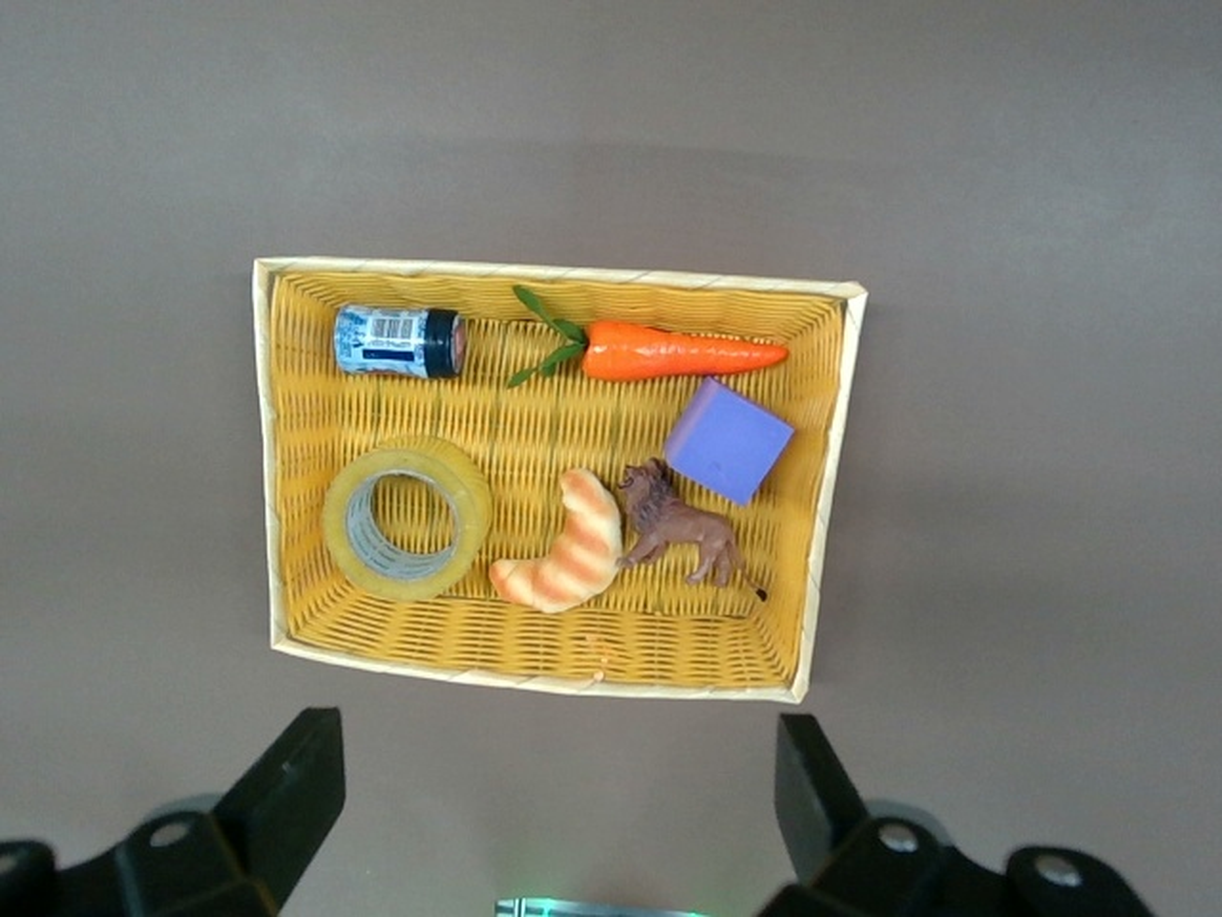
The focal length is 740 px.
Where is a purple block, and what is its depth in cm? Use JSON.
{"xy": [728, 440], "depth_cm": 48.7}
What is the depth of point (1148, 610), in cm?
56.9
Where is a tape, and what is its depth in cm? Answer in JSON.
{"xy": [375, 564], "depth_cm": 53.5}
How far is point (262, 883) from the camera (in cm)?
11.4
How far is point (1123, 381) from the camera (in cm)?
53.3
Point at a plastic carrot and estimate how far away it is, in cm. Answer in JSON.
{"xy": [621, 352], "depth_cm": 50.4}
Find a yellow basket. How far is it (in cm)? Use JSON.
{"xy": [659, 635], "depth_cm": 55.9}
